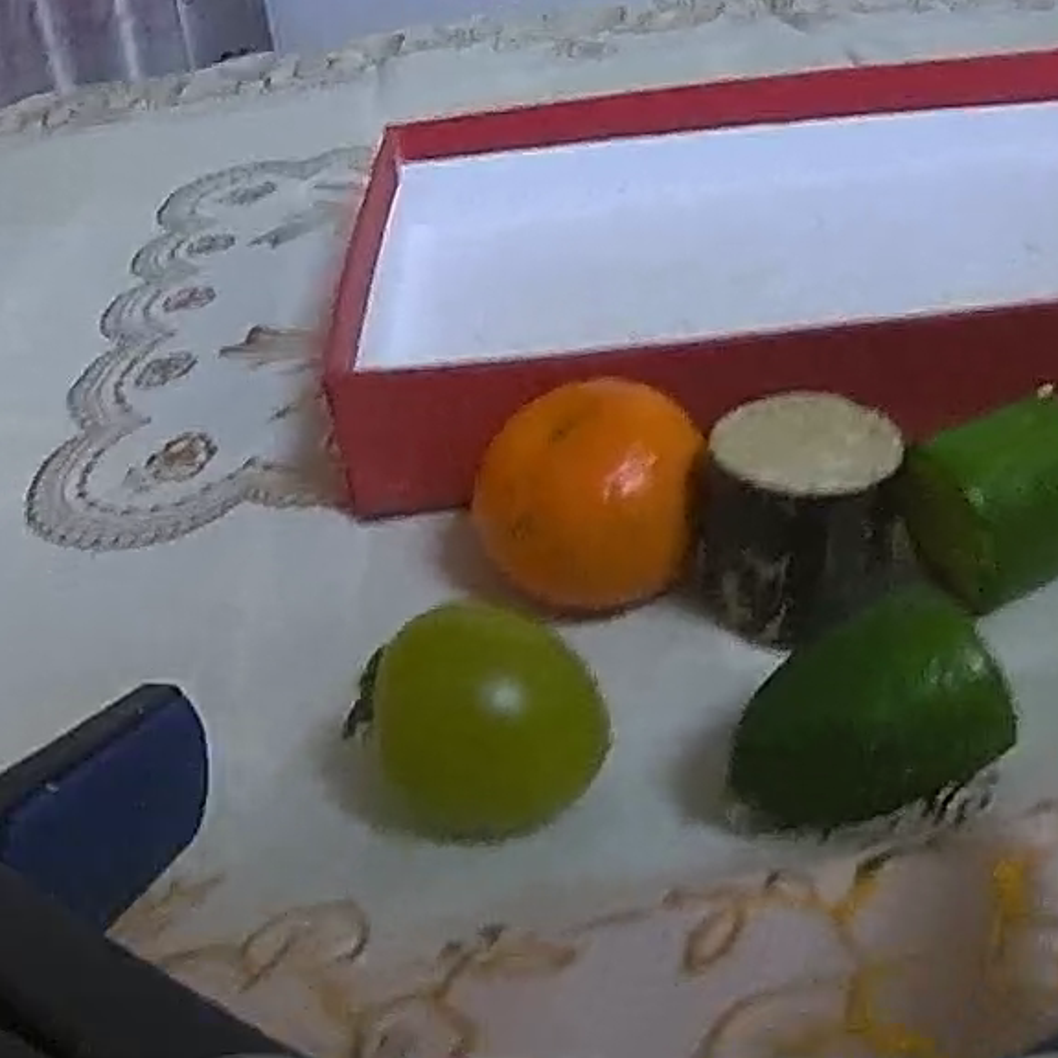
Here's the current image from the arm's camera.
(1) A person stands in front of the camera, facing it. Which of their hands, right or left, is farther from the red tray near [919, 240]?
A. right B. left
Solution: A
(2) When adding a border on one side to centre the red tray near [919, 240], which side gets the border, right or left?
A. left B. right
Solution: B
